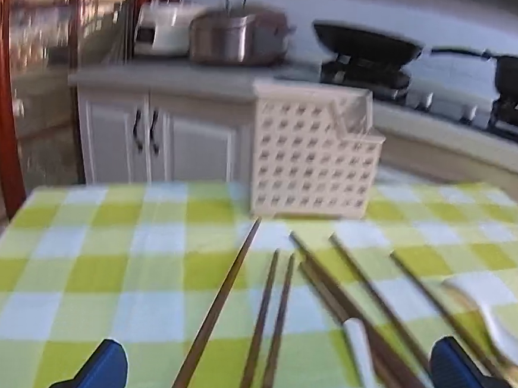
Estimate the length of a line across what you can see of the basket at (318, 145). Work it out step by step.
Actual span ≈ 14.3 cm
Opposite edges: (253, 147), (380, 151)
Span in the image = √((380 − 253)² + (151 − 147)²) = 127 px
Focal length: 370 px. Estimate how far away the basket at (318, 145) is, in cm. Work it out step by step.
Distance from the camera = focal length × actual span ÷ span in the image = 370 × 14.3 ÷ 127 = 41.7 cm
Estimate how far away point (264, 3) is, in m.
1.20
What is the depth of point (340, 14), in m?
1.11
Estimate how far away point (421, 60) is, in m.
1.07
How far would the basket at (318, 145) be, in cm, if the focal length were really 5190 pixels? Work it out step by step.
Distance from the camera = focal length × actual span ÷ span in the image = 5190 × 14.3 ÷ 127 = 584.4 cm
